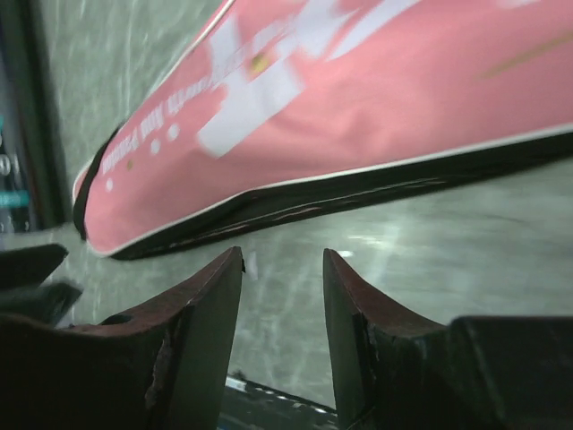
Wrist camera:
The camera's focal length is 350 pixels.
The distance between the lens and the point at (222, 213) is 11 inches.
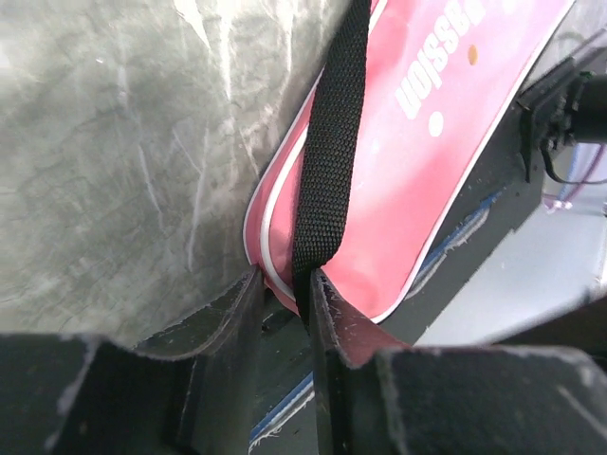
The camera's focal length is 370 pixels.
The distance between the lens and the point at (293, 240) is 6 inches.
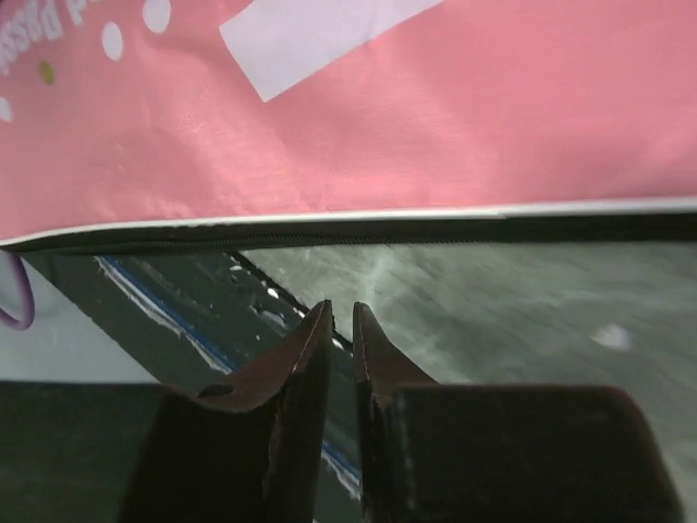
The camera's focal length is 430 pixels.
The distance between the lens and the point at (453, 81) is 4 inches.
